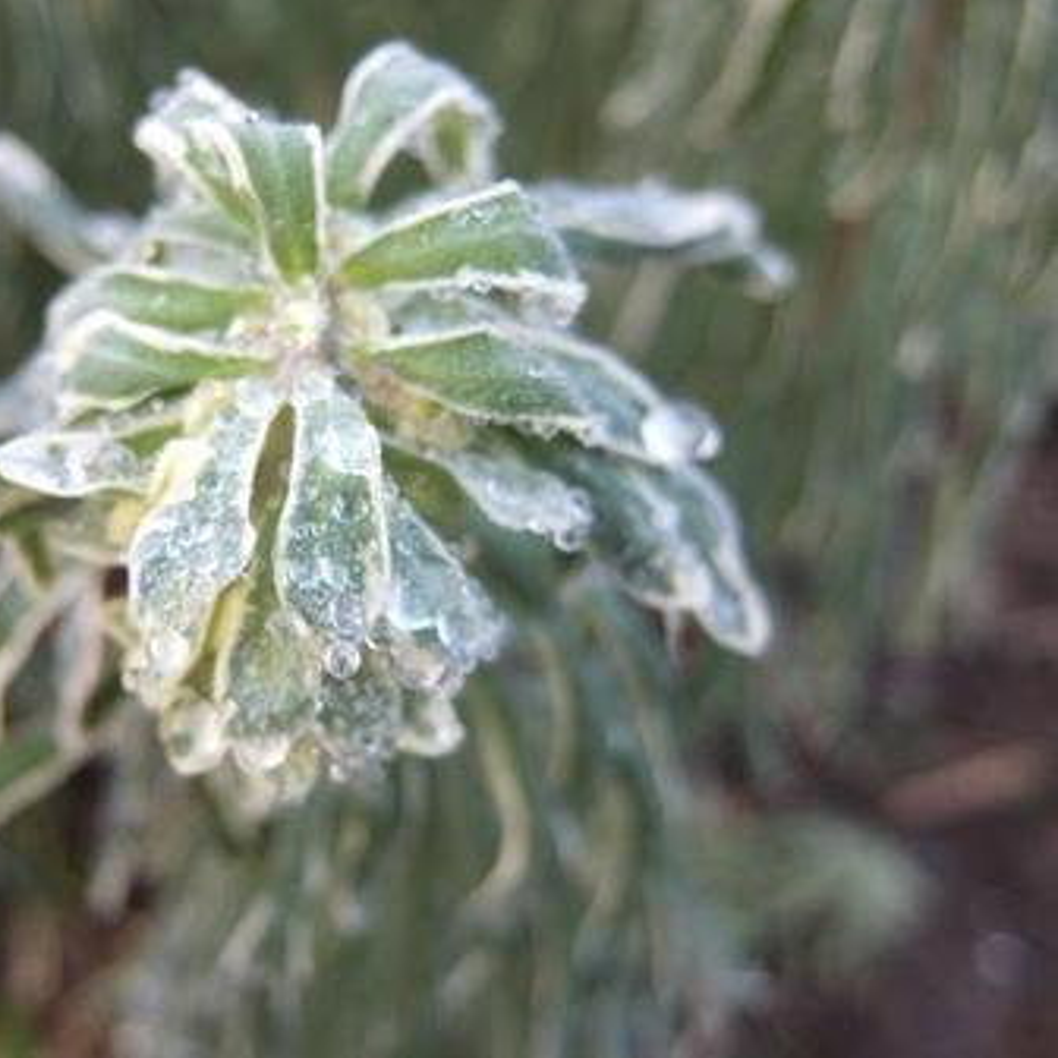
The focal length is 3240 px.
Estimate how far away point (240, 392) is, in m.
0.213
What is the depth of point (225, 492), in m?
0.203
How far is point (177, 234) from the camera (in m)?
0.228
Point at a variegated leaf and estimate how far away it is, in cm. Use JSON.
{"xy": [530, 385], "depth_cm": 21.4}
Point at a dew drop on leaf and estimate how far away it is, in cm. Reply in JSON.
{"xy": [681, 432], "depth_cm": 22.7}
